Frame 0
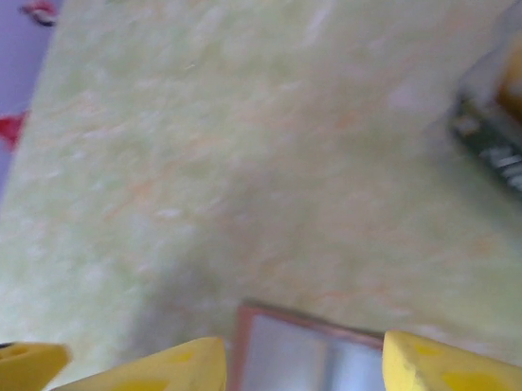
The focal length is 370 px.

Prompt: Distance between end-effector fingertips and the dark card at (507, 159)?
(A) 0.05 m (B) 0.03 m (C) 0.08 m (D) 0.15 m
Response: D

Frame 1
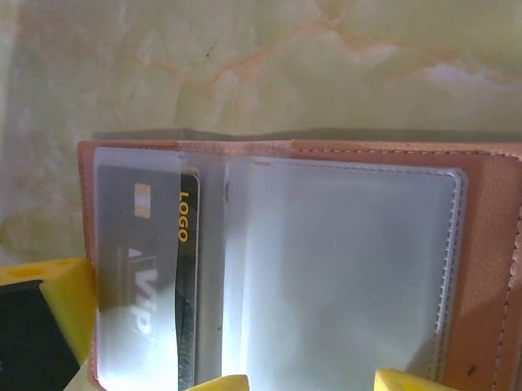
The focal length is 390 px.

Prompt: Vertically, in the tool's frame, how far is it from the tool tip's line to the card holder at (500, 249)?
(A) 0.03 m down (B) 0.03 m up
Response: B

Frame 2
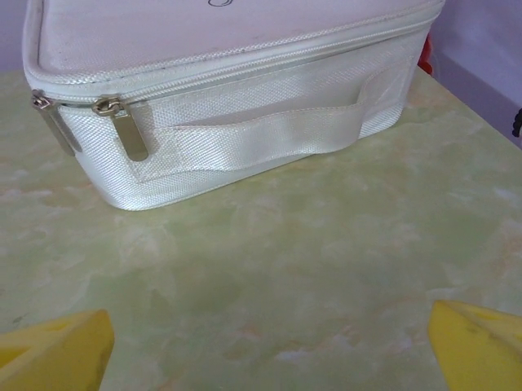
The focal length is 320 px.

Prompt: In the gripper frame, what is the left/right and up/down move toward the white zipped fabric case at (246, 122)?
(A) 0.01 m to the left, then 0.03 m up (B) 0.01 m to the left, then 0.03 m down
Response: A

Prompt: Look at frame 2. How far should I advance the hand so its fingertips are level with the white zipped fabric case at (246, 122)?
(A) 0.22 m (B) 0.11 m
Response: B

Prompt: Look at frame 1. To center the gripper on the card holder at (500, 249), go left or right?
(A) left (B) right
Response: B

